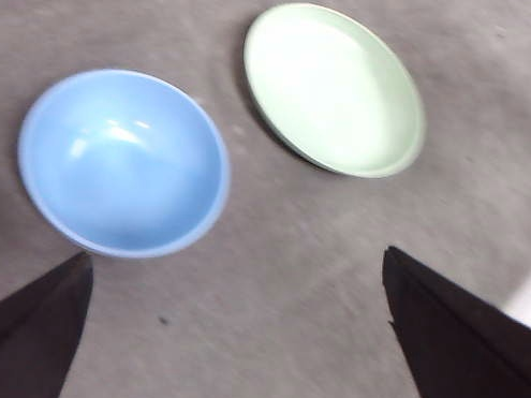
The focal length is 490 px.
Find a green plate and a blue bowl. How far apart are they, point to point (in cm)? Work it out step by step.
Green plate: at (334, 89), depth: about 51.3 cm
Blue bowl: at (122, 161), depth: about 37.2 cm
Gap across the image: about 20.2 cm
Depth gap = 51.3 - 37.2 = 14.1 cm
Total distance = sqrt(gap across the image^2 + depth gap^2) = sqrt(20.2^2 + 14.1^2) = 24.6 cm
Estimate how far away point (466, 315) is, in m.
0.086
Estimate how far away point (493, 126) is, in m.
0.600
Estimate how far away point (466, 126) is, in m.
0.579
